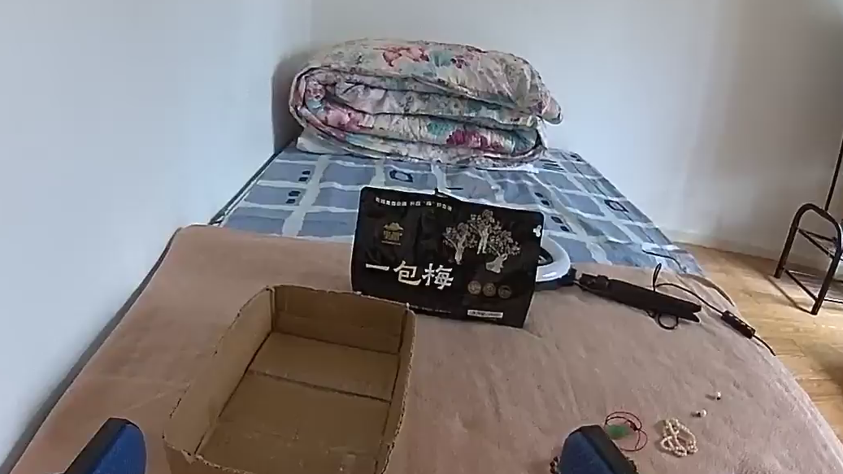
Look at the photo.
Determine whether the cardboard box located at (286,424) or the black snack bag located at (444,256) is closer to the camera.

The cardboard box

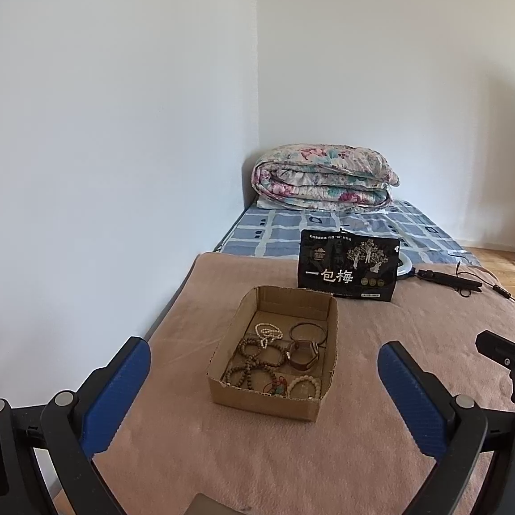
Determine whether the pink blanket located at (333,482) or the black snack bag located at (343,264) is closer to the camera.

The pink blanket

